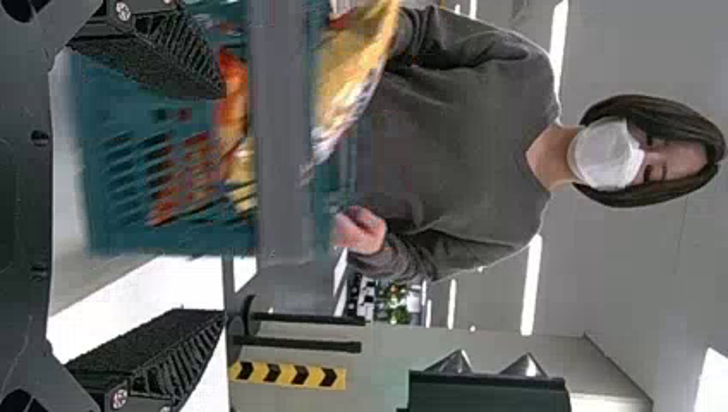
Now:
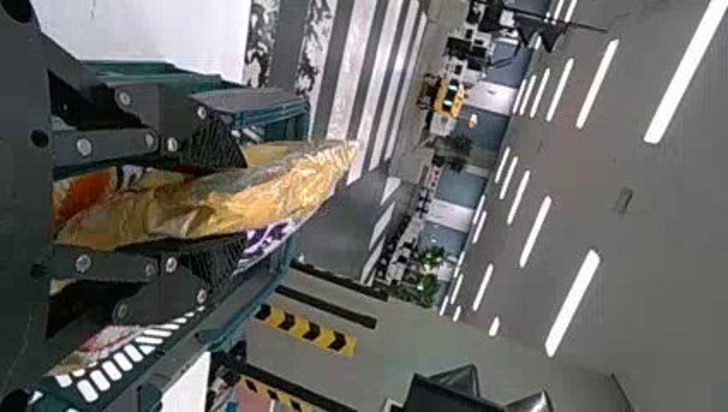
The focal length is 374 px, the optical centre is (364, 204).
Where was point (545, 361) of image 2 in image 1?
[524, 339]
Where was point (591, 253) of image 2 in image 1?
[535, 236]
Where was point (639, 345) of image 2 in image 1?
[595, 299]
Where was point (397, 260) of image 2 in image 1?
[364, 300]
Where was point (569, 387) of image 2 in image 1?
[550, 354]
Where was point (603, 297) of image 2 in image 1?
[555, 269]
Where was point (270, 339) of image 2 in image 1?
[258, 395]
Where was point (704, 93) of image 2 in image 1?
[574, 79]
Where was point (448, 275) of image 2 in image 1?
[417, 305]
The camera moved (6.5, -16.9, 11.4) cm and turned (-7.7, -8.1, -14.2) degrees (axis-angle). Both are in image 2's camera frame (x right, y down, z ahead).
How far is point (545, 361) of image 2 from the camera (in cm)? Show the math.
Same point in image 1: (524, 339)
Lens distortion: small
Without the rotation = (524, 339) rotated by (7.7, 8.1, 14.2) degrees = (547, 333)
Parallax in y = 333 − 361 = -28 px
Pixels from centre = 333 − 204 = 129 px
Depth = (focal length × move down − pixels from centre × move ahead) ÷ parallax = (374 × (-16.9) − 129 × 11.4) ÷ (-28) = (-6320.6 − 1470.6) ÷ (-28) = -7791.2 ÷ (-28) = 278.3 cm
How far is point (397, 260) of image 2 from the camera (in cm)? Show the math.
Same point in image 1: (364, 300)
Lens distortion: small
Without the rotation = (364, 300) rotated by (7.7, 8.1, 14.2) degrees = (399, 252)
Parallax in y = 252 − 260 = -8 px, too small to triangulate
Estimated depth ≈ 966.4 cm
